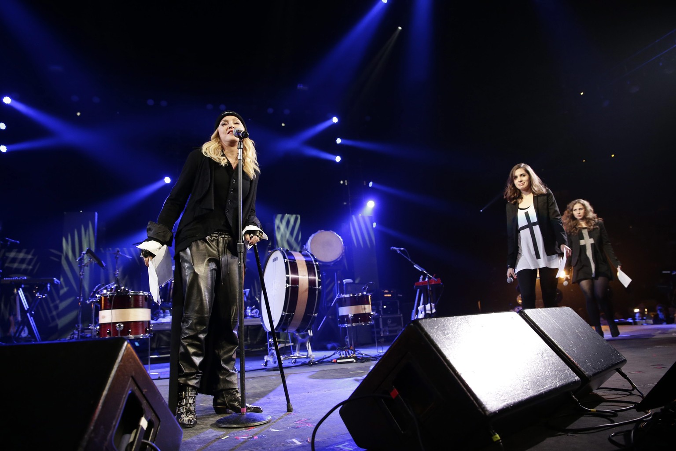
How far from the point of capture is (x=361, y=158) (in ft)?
37.1

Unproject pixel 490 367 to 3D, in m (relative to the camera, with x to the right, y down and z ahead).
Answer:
(0.54, 0.50, 1.41)

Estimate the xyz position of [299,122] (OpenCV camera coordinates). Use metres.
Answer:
(-1.03, -2.78, 10.66)

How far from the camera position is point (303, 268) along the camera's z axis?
17.7 ft

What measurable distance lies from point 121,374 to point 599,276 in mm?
6307

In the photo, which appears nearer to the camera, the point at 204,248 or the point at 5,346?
the point at 5,346

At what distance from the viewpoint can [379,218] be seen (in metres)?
11.7

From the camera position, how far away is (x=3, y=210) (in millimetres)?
9461

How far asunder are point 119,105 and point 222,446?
30.7 ft

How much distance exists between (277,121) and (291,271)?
20.5ft

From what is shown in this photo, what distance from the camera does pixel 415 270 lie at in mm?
11500

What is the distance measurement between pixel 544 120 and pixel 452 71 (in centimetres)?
289

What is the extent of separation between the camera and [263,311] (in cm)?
584

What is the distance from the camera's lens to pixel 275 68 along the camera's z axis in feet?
30.2

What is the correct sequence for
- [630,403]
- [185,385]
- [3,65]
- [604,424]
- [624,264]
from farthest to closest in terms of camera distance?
[624,264], [3,65], [185,385], [630,403], [604,424]

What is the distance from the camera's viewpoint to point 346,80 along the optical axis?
32.5 feet

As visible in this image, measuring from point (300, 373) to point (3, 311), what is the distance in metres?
8.10

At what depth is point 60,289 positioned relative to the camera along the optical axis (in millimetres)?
9055

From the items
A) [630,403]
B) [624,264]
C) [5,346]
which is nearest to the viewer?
[5,346]

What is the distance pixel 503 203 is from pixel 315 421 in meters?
10.6

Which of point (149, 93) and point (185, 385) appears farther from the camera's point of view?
point (149, 93)

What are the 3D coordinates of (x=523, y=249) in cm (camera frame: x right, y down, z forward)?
(190, 25, 408)

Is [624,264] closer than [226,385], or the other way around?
[226,385]
